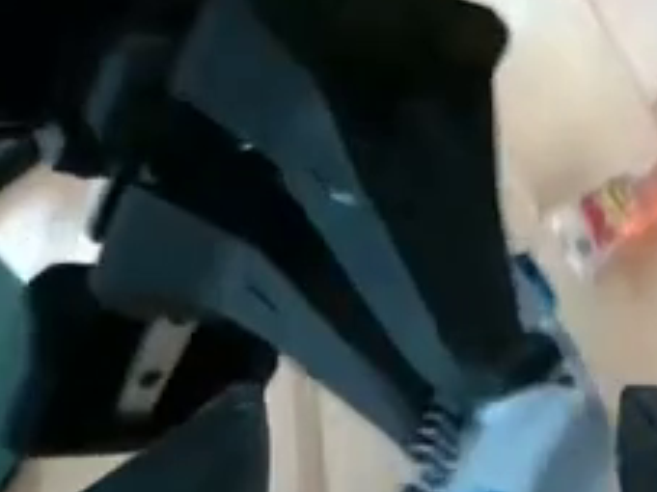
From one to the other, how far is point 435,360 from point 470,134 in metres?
0.047

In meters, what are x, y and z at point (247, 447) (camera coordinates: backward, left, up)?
(-0.090, 0.008, -0.019)

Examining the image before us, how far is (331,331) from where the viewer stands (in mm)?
143

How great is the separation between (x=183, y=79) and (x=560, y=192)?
17.2 centimetres

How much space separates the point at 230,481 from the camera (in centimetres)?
8.4

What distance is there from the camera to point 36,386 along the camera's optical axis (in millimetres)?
196

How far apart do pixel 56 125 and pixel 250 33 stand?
51mm

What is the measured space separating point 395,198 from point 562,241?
0.152 meters

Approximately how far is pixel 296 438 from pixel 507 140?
12.4cm

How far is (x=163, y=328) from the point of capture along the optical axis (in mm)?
205

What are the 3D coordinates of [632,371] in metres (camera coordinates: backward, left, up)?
(-0.233, -0.076, -0.032)

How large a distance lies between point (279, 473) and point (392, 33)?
174 mm

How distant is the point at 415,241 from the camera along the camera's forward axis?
0.442ft

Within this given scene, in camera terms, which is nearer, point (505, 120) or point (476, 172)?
point (476, 172)

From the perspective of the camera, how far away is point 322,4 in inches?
5.63

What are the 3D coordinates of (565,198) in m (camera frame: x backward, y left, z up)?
(-0.288, -0.074, 0.015)

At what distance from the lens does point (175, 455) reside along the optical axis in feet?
0.278

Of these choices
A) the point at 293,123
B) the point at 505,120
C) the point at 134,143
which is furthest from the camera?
the point at 505,120

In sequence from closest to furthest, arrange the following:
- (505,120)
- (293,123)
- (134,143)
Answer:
(293,123), (134,143), (505,120)

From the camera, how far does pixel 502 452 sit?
4.59 inches

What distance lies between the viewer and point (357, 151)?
138 mm

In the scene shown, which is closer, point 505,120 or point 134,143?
point 134,143
